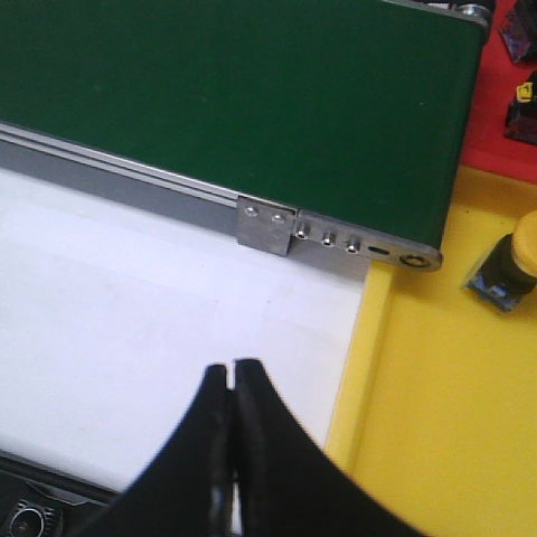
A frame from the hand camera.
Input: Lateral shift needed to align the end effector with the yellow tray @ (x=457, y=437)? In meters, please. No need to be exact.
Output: right: 0.13 m
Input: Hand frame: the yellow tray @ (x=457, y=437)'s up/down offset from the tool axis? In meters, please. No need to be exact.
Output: down: 0.14 m
